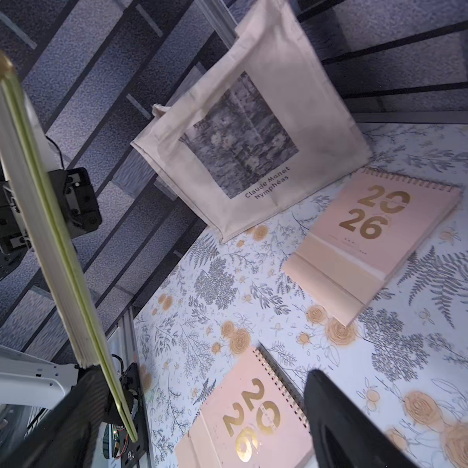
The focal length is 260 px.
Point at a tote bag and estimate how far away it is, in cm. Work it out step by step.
Location: (252, 133)
Edge pixels: (155, 170), (325, 74)
Apparent span = √((325 − 155)² + (170 − 74)²) = 195 px
Physical span ≈ 34.8 cm
Depth = focal length × physical span ÷ apparent span = 260 × 34.8 ÷ 195 = 46.4 cm
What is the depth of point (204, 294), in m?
0.60
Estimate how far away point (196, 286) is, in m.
0.64
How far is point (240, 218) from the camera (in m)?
0.61
